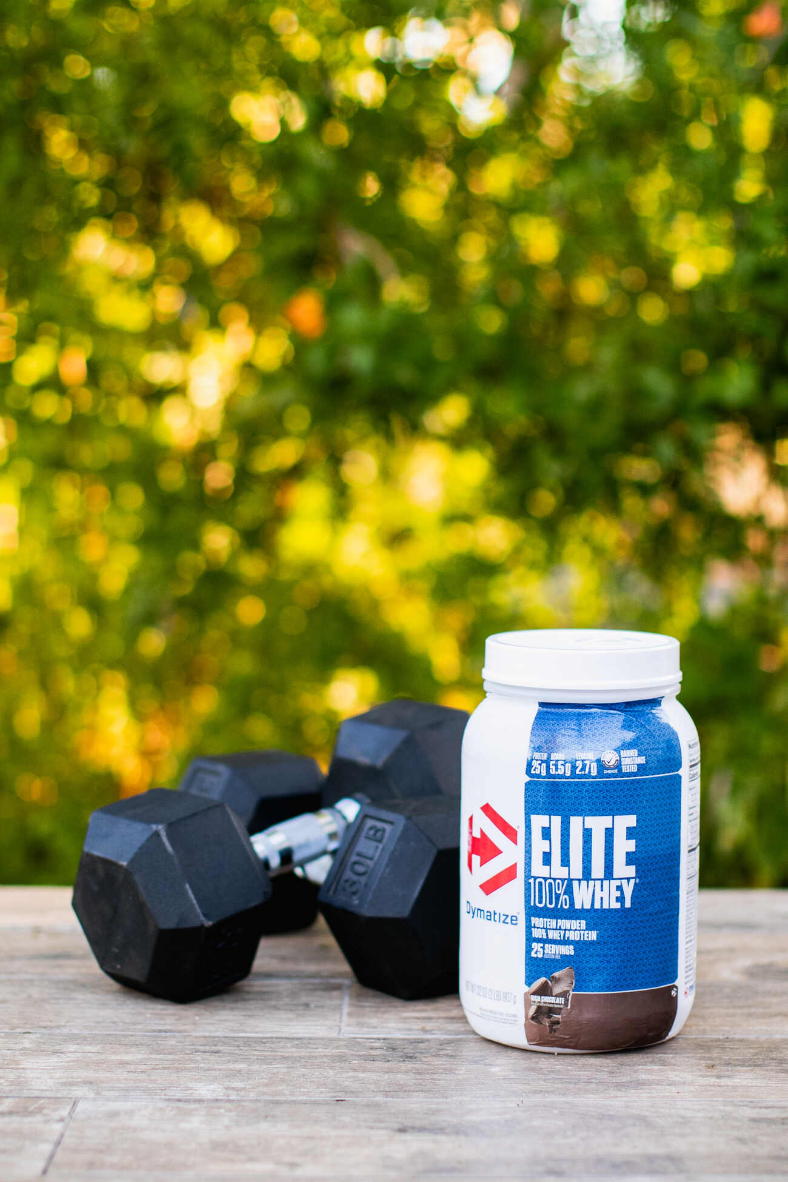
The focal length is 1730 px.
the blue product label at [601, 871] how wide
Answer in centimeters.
Best guess: 9.2 centimeters.
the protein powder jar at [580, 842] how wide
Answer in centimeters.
Best guess: 13.9 centimeters.
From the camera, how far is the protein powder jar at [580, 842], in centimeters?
I'd estimate 103.7 centimeters.
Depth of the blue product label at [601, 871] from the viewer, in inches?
40.9 inches, roughly.
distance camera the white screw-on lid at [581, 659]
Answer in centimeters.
Roughly 103.6 centimeters from the viewpoint.
